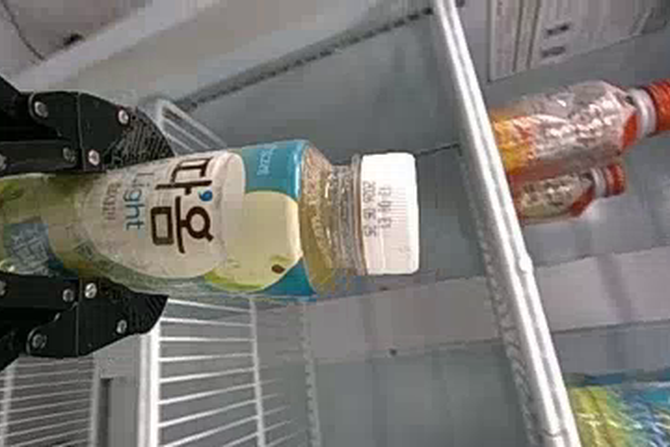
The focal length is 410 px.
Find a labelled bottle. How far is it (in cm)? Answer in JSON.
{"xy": [257, 220], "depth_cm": 12.0}
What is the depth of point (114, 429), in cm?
75.3
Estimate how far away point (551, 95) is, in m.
0.30
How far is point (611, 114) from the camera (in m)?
0.28
